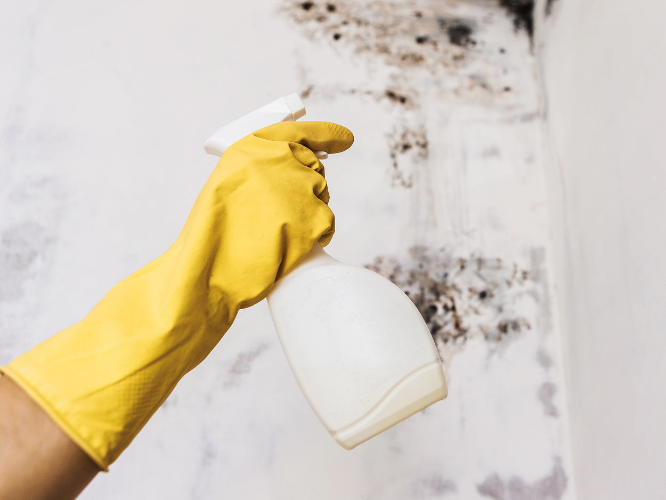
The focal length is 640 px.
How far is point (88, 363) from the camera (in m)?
0.427
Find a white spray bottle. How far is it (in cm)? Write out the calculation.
Location: (345, 326)
Edges: (244, 118), (393, 425)
Size in pixels = √((393 - 244)² + (425 - 118)²) = 341 px
True size ≈ 25.0 cm
Depth = focal length · true size / size in pixels = 640 · 25.0 / 341 = 46.9 cm
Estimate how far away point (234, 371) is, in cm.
67.9
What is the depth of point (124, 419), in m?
0.426
